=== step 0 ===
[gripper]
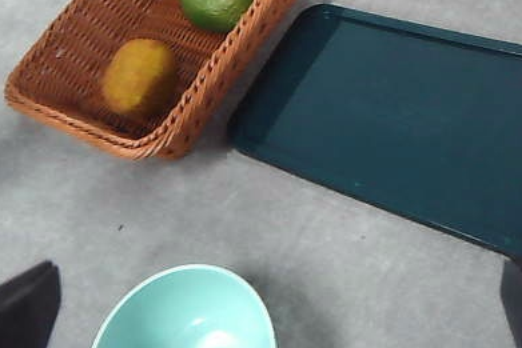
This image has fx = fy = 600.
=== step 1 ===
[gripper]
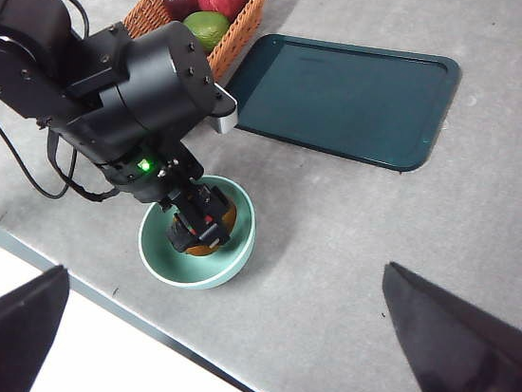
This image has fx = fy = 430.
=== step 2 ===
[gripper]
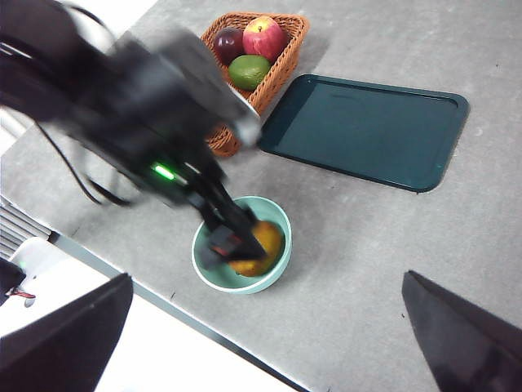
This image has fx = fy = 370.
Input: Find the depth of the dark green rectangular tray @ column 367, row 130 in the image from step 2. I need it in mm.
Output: Close to 516 millimeters.
